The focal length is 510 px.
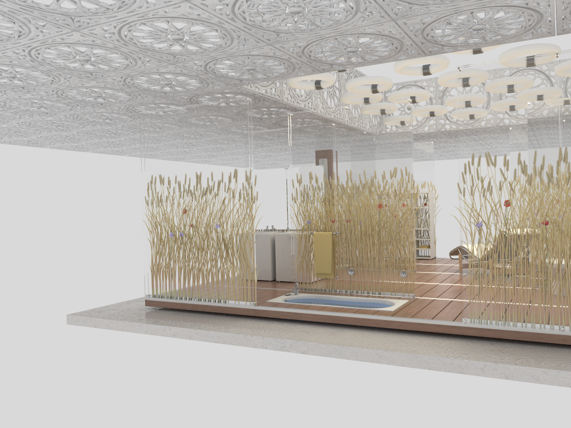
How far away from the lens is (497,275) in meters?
5.02

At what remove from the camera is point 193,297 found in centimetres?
684

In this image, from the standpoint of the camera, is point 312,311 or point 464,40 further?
point 312,311

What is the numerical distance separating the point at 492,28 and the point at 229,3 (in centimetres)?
239

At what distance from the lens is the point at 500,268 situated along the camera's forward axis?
5.01 metres

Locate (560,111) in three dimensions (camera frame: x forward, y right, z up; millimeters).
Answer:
(4728, 2547, 948)

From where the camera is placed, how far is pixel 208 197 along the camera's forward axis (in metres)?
6.67

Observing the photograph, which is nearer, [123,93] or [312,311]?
[312,311]

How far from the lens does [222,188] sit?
6.56 meters

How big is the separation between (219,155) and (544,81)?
376 centimetres

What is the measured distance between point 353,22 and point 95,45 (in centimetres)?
241

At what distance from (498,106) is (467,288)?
1.83m

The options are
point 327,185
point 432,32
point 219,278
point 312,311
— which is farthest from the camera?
point 327,185

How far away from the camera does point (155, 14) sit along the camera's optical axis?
13.4 feet

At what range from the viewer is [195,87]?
6625 mm

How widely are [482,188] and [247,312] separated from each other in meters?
3.18

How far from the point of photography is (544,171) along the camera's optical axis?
4800mm

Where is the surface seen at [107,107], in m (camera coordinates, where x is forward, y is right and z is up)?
(7.72, -2.67, 1.60)

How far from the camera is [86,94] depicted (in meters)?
6.81

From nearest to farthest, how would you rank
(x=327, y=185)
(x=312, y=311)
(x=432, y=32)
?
(x=432, y=32) < (x=312, y=311) < (x=327, y=185)

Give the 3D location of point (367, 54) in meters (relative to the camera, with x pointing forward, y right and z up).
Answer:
(5.30, 0.85, 1.66)

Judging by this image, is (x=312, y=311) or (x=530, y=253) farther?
(x=312, y=311)

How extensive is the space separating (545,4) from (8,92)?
6.15m
